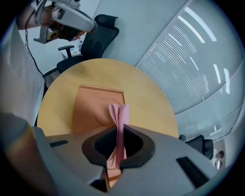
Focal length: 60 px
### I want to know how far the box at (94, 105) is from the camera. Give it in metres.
0.144 m

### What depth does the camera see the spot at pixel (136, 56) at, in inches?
27.6 in

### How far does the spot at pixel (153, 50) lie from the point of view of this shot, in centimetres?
54.2 cm

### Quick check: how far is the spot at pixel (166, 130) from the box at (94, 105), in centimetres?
48.4 cm

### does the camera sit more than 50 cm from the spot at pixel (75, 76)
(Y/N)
N

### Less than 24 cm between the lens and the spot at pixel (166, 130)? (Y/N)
N

